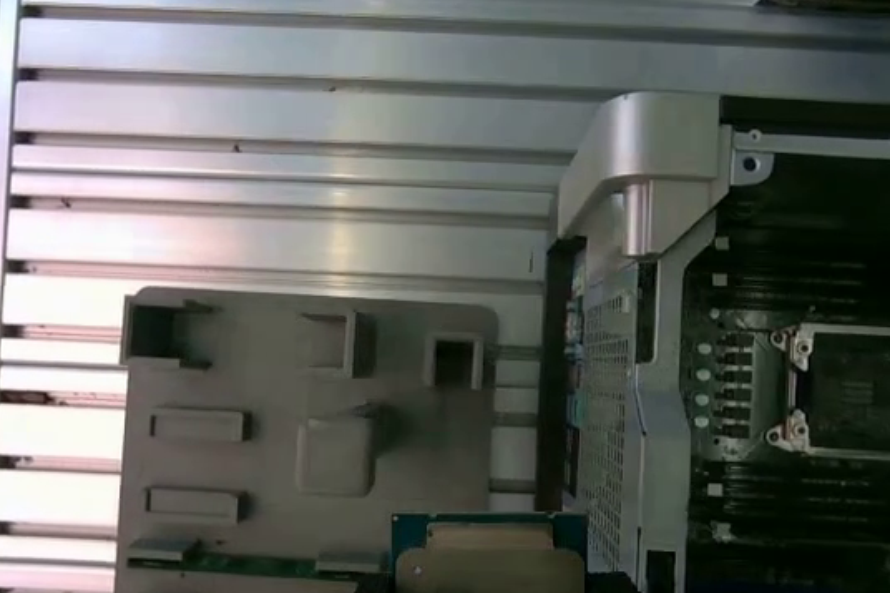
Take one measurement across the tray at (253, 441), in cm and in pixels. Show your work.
Physical span ≈ 21.9 cm
Edges: (122, 462), (494, 476)
Span in the image = √((494 - 122)² + (476 - 462)²) = 372 px
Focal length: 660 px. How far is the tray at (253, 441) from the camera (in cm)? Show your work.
Depth = focal length × physical span / span in the image = 660 × 21.9 / 372 = 38.9 cm
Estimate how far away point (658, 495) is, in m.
0.22
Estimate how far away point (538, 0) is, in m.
0.40
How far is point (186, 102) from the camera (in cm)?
40.0
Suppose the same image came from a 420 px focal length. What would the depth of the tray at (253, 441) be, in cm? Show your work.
Depth = focal length × physical span / span in the image = 420 × 21.9 / 372 = 24.7 cm
